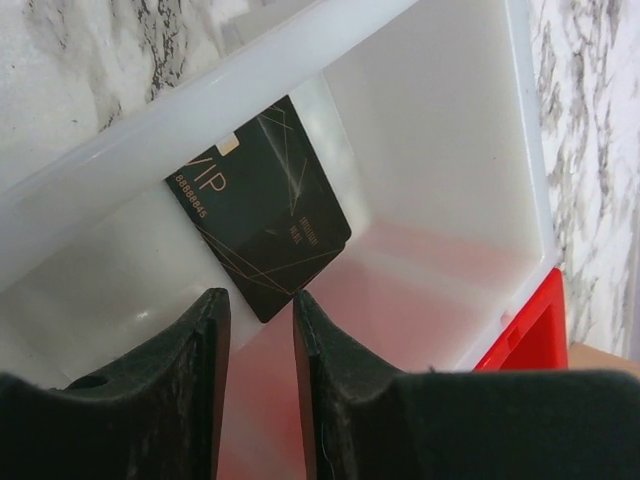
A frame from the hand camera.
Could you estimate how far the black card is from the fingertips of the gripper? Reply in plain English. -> Distance is 0.042m.
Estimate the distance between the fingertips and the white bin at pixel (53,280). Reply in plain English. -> Looks like 0.066m.
